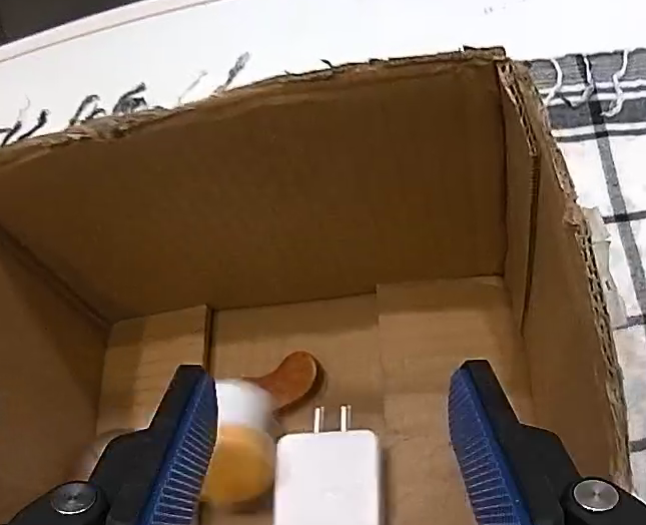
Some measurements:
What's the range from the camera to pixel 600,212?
12.3 inches
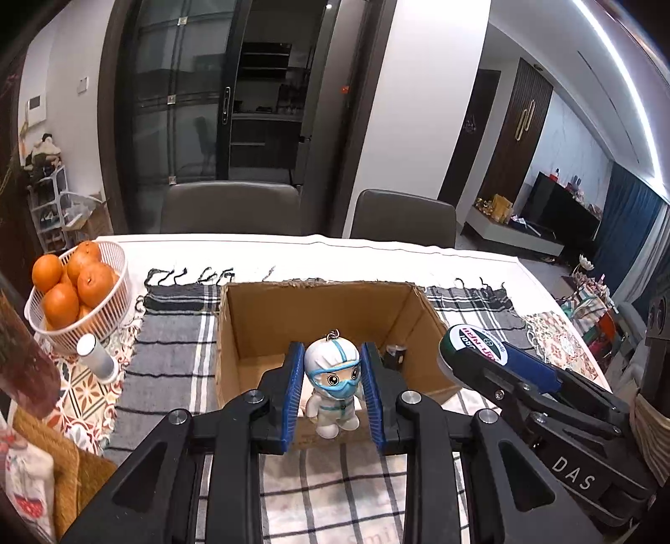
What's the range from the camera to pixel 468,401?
14.1 inches
